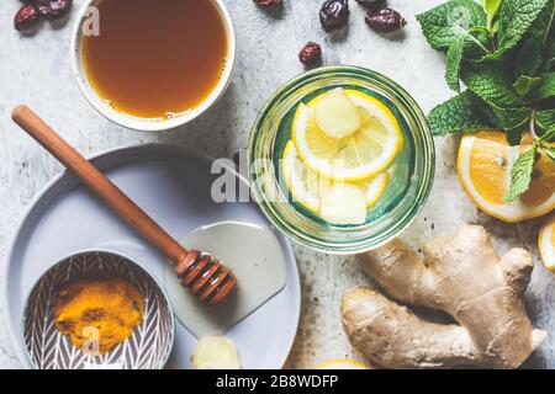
Query: How wide do my fingers need to spread to hold the patterned bowl at (x=123, y=353) (inches)? Tell me briefly.
Result: Measured across, the patterned bowl at (x=123, y=353) comes to 3.1 inches.
Query: Set the gripper width for the glass jar: how wide is it (inches)? Tell me briefly.
Result: The estimated width of the glass jar is 3.7 inches.
Query: What's the overall length of the wooden honey dipper (inches)? Use a full sentence.
Result: Physically, the wooden honey dipper is about 5.9 inches in length.
Query: The lemon slice at (x=352, y=147) — how wide is it in reality (inches)? Tell me briefly.
Result: The lemon slice at (x=352, y=147) is approximately 2.1 inches in width.
Query: Check whether the width of the ginger root at (x=450, y=292) is under 2 inches. Write 1 for yes and 0 for no.
Result: 0
Query: Give the depth of the glass jar relative to the camera. Give it in inches. Use a full sentence.
Result: From the lens, the glass jar is about 25.2 inches away.
